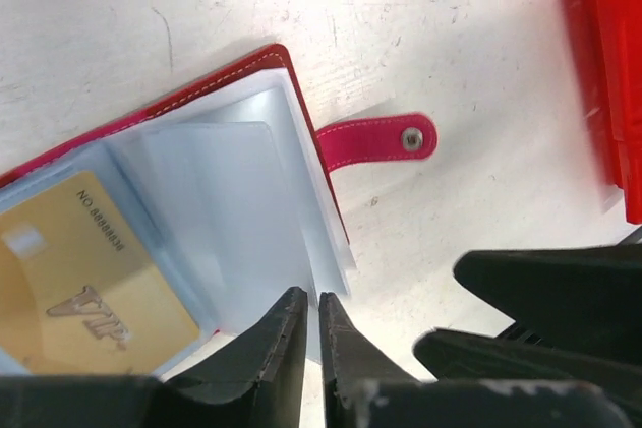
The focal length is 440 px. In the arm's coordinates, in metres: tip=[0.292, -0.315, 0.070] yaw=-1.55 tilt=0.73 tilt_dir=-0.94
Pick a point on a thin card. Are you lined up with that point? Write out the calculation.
Thin card: at (46, 274)
Going straight down, the gripper lands at: (277, 270)
Offset right in the image: about -0.073 m
Offset up in the image: about 0.012 m
Image right, in the arm's axes = (cos(yaw), sin(yaw)) = (cos(-1.55), sin(-1.55)) = (0.021, -1.000)
Image up, in the arm's axes = (-sin(yaw), cos(yaw)) = (1.000, 0.021)
Move = offset right * image right + offset up * image up = -0.073 * (0.021, -1.000) + 0.012 * (1.000, 0.021) = (0.010, 0.073) m
New position = tip + move = (0.292, -0.315) + (0.010, 0.073) = (0.302, -0.242) m
Distance to move = sqrt(0.010^2 + 0.073^2) = 0.074 m
Lined up (within 0.02 m)? 0.074 >= 0.02, so no
